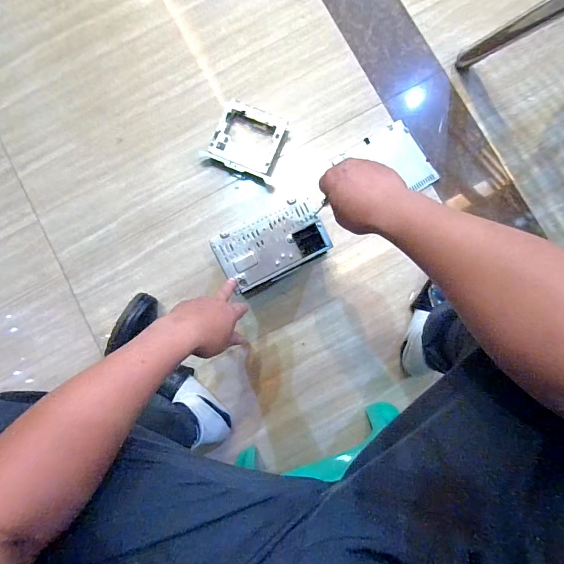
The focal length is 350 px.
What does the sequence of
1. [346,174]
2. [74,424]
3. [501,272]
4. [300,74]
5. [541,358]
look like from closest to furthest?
[541,358]
[501,272]
[74,424]
[346,174]
[300,74]

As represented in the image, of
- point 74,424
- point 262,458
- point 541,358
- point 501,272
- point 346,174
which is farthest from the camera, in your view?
point 262,458

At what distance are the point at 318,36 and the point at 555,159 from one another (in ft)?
1.922

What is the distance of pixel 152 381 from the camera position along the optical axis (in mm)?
356

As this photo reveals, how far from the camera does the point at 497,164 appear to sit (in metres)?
0.744

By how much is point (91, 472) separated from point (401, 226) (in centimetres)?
35.1

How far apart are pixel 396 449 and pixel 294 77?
790 millimetres

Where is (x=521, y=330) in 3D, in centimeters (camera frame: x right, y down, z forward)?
(16.4, 3.3, 24.0)

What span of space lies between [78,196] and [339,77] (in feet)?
2.132

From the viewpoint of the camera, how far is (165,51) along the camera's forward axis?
83.4 cm

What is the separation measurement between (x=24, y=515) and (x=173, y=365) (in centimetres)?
16.1

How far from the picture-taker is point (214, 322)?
42.3 centimetres

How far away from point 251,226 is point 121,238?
373mm

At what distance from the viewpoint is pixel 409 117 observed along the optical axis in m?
0.775

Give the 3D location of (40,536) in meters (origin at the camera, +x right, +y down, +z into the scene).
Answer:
(-0.180, 0.190, 0.262)

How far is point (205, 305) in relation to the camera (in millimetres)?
456

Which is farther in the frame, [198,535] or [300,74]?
[300,74]

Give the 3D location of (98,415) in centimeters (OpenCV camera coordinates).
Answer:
(-16.5, 12.0, 31.4)

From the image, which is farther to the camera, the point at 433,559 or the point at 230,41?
the point at 230,41

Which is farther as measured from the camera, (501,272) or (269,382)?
(269,382)

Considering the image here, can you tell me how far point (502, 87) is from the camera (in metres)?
0.761

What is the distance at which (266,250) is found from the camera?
571 millimetres

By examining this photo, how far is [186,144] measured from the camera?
80.1 centimetres
